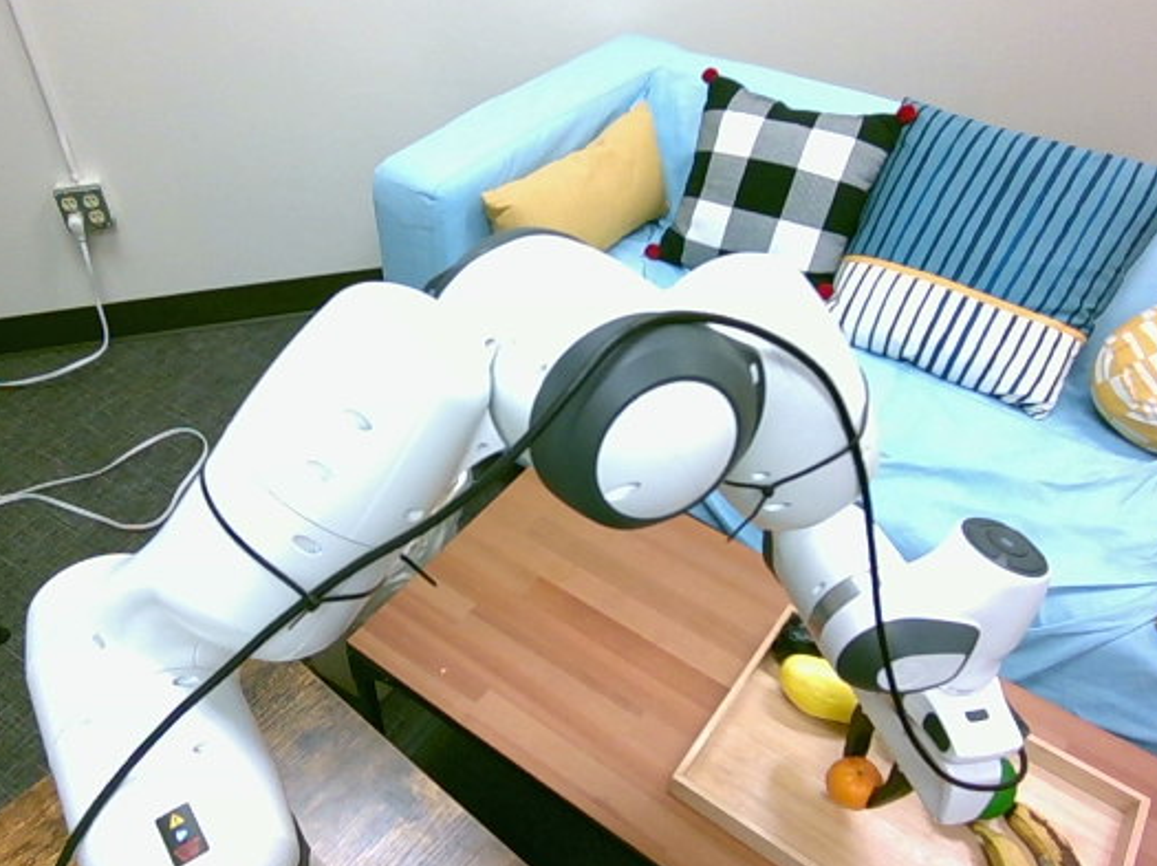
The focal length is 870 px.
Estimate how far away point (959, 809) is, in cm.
72.8
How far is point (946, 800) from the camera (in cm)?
73.1
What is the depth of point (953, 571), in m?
0.656
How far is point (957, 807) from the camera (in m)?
0.726
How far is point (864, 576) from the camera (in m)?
0.678
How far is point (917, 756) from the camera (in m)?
0.773
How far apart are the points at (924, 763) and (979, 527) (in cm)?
23.1
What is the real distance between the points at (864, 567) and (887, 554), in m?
0.028
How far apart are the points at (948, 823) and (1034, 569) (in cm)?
24.3
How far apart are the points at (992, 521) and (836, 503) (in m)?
0.250
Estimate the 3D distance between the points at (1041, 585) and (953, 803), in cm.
20.4
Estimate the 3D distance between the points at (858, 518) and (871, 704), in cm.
22.2
